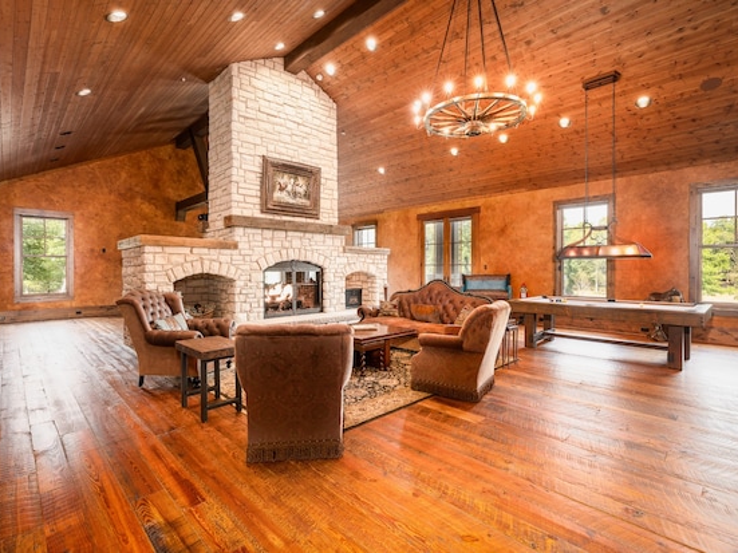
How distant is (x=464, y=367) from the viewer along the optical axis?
3471mm

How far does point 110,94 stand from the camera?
516cm

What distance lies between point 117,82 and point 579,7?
557 cm

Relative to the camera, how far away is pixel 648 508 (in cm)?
197

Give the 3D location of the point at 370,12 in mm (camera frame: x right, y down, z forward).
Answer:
(16, -3310, 4898)

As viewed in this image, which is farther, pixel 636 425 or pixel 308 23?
pixel 308 23

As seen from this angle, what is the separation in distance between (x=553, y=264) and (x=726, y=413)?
15.8ft

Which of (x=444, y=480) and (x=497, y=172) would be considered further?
(x=497, y=172)

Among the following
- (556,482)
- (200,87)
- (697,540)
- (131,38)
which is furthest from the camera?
(200,87)

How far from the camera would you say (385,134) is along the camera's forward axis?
7.69 metres

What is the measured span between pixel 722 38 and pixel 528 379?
4.31 meters

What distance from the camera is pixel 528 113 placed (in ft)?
13.4

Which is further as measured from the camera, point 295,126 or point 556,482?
point 295,126

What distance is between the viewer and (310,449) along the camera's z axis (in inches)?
97.1

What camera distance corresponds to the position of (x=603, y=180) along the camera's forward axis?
23.5 feet

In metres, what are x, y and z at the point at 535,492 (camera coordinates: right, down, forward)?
(0.89, 1.16, 2.11)

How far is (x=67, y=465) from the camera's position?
2349 millimetres

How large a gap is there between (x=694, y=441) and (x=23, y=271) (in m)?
11.7

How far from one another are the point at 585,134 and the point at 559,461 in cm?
556

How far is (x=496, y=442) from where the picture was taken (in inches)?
106

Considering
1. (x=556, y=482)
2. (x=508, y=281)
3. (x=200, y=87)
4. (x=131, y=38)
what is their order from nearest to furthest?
(x=556, y=482) < (x=131, y=38) < (x=200, y=87) < (x=508, y=281)

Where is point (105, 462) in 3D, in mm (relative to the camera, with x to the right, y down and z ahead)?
(-1622, 1144, 2386)

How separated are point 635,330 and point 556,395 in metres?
4.32
